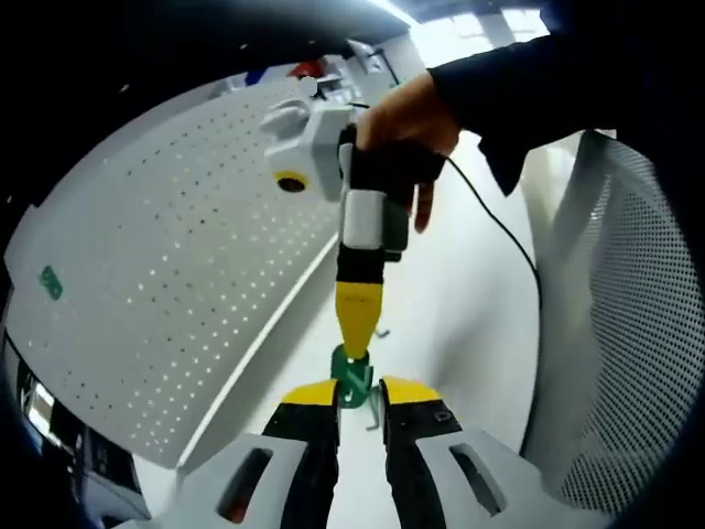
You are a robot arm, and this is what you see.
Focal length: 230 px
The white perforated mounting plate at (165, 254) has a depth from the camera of 23.1 cm.
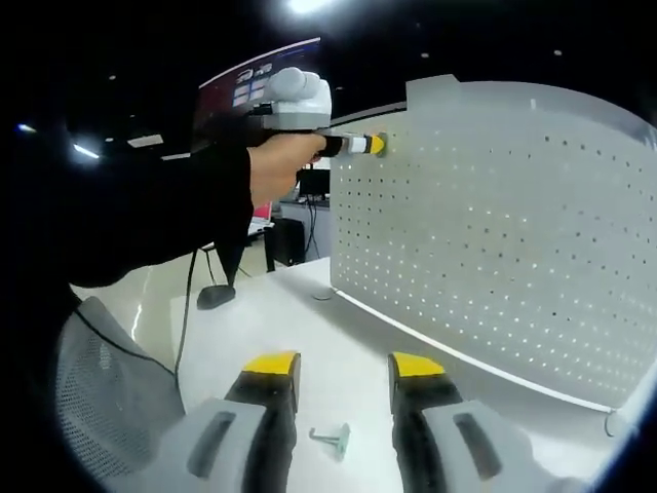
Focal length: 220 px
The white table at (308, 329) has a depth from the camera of 37.7 cm.
